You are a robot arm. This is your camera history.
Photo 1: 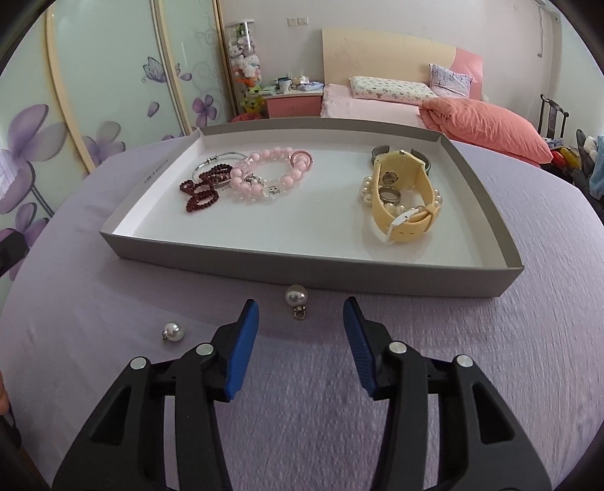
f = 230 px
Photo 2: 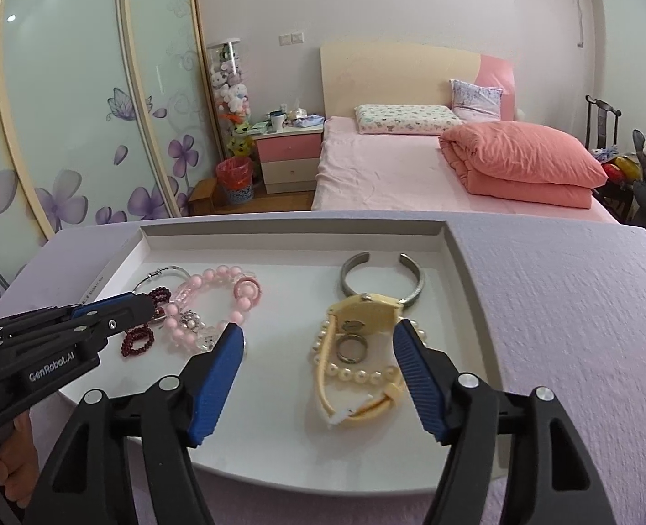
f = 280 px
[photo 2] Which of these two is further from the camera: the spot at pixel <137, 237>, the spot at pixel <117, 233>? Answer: the spot at pixel <117, 233>
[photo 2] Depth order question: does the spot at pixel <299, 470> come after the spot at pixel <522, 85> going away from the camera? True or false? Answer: false
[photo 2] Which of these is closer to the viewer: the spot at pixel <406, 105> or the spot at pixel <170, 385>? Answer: the spot at pixel <170, 385>
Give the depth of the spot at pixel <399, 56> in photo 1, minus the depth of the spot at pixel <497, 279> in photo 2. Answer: 43.5 inches
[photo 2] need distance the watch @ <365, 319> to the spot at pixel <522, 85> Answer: about 99.6 inches
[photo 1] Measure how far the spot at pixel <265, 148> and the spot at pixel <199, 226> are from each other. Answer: about 5.3 inches
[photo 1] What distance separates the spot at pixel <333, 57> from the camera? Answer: about 57.2 inches
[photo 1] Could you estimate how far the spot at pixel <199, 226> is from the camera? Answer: about 7.4 inches
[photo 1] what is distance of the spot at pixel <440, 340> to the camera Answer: about 4.4 inches
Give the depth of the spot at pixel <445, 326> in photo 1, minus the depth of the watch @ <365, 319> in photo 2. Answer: -2.3 inches
